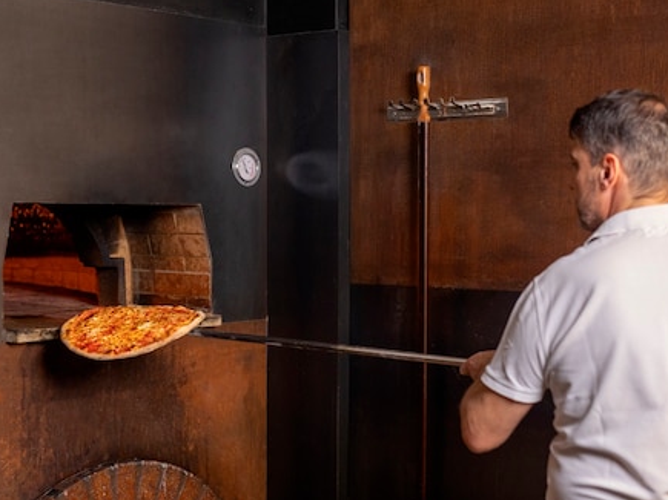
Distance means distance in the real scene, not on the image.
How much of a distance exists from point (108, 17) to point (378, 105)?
91 cm

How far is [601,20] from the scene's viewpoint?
10.7 feet

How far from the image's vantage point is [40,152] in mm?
3263

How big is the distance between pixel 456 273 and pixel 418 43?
75 centimetres

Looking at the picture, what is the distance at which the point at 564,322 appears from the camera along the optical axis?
6.38 ft

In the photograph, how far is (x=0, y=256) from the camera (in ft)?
10.4

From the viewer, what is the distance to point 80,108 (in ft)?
11.0

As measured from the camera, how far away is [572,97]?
3.33 m

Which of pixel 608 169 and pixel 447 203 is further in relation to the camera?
pixel 447 203

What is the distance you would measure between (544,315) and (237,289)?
6.68 ft

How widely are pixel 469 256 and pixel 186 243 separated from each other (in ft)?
3.09

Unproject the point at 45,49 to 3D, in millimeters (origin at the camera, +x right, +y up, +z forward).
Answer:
(-816, 566, 3282)

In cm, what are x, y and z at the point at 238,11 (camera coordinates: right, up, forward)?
(-32, 80, 385)

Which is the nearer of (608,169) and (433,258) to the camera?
(608,169)

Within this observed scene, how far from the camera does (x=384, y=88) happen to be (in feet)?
12.3

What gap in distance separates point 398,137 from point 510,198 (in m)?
0.47

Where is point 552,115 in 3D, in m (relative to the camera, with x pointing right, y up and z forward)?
(0.65, 0.40, 3.37)

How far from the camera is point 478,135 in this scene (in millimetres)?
3544

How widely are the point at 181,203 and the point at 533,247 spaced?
1.12 metres

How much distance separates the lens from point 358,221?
12.6 feet

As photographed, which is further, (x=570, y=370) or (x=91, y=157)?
(x=91, y=157)
